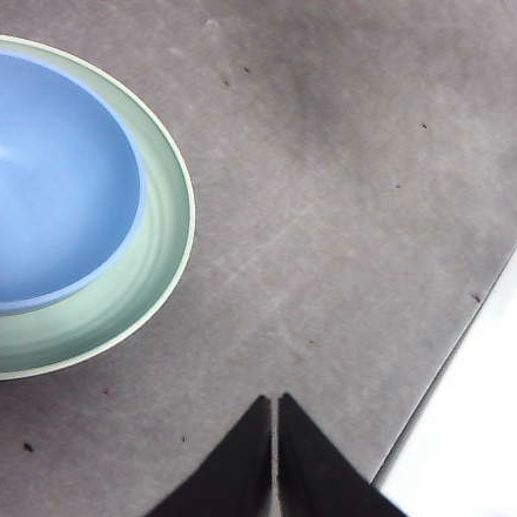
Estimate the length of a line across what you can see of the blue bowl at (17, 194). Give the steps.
True size: about 12.6 cm
Opposite edges: (18, 56), (18, 311)
Size in the image = 311 - 56 = 255 px
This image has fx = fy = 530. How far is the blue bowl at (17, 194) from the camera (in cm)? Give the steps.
Distance = focal length * true size / size in the image = 530 * 12.6 / 255 = 26.2 cm
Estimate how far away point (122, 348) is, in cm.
29.3
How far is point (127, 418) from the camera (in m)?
0.279
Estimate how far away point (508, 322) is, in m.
0.415
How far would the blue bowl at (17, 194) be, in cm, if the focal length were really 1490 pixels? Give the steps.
Distance = focal length * true size / size in the image = 1490 * 12.6 / 255 = 73.6 cm
